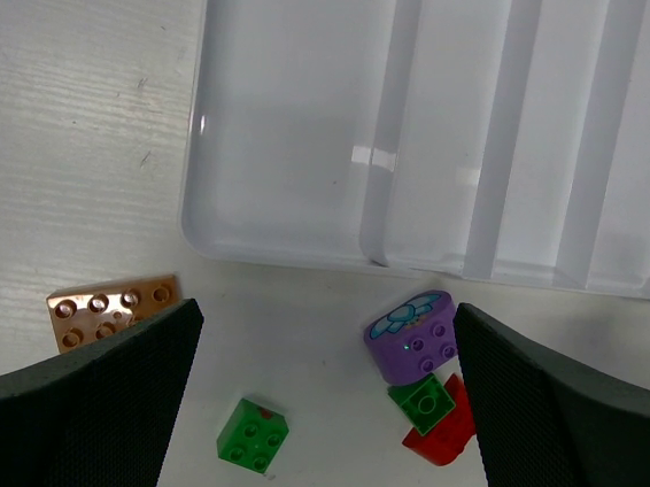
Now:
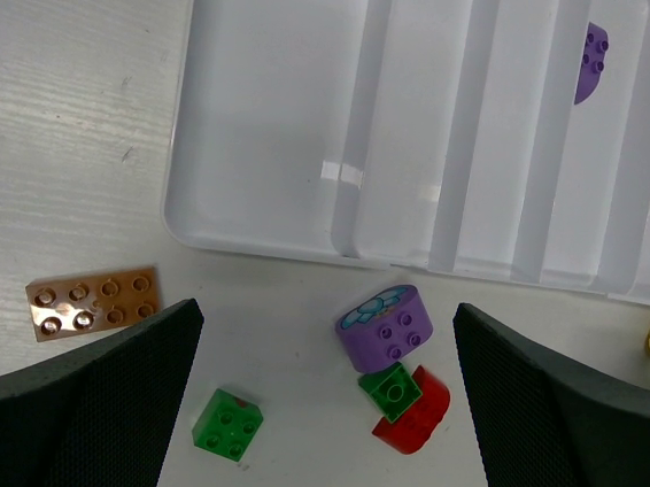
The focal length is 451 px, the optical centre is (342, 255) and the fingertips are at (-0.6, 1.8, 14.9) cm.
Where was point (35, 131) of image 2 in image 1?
[51, 138]
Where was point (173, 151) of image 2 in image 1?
[191, 152]
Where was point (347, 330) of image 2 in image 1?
[376, 339]
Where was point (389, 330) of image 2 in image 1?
[420, 341]
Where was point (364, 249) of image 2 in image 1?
[394, 254]
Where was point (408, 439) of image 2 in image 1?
[440, 451]
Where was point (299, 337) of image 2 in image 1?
[325, 345]
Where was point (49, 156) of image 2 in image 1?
[67, 164]
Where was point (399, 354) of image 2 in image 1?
[431, 366]
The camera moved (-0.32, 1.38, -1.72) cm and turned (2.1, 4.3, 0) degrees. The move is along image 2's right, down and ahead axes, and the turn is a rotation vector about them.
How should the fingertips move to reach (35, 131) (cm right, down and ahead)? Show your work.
Same point in image 1: (51, 138)
Lens distortion: small
With the camera's turn undone = (51, 138) rotated by (-2.1, -4.3, 0) degrees = (4, 150)
Shift in x = 4 - 35 = -31 px
Pixels from centre = 4 - 342 = -338 px
Depth = (focal length * move right - pixels from centre * move ahead) / shift = (451 * (-0.32) - (-338) * (-1.72)) / (-31) = (-144.32 - 581.36) / (-31) = -725.68 / (-31) = 23.4 cm
Right of the camera ≈ -16.2 cm
Down from the camera ≈ -6.5 cm
Offset = (right, down, depth) - fingertips = (-16.2, -6.5, 23.4) - (-0.6, 1.8, 14.9) = (-15.6, -8.3, 8.5) cm
Would closing now pinch that exact spot? no
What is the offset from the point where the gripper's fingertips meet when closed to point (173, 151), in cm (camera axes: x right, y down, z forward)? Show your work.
Same point in image 1: (191, 152)
Lens distortion: small
With the camera's turn undone = (191, 152) rotated by (-2.1, -4.3, 0) degrees = (154, 167)
Shift in x = 154 - 173 = -19 px
Pixels from centre = 154 - 342 = -188 px
Depth = (focal length * move right - pixels from centre * move ahead) / shift = (451 * (-0.32) - (-188) * (-1.72)) / (-19) = (-144.32 - 323.36) / (-19) = -467.68 / (-19) = 24.6 cm
Right of the camera = (x - centre x) * depth / focal length = (173 - 342) * 24.6 / 451 = -9.2 cm
Down from the camera = (y - centre y) * depth / focal length = (151 - 255) * 24.6 / 451 = -5.7 cm
Offset = (right, down, depth) - fingertips = (-9.2, -5.7, 24.6) - (-0.6, 1.8, 14.9) = (-8.6, -7.5, 9.7) cm
Would closing now pinch that exact spot? no
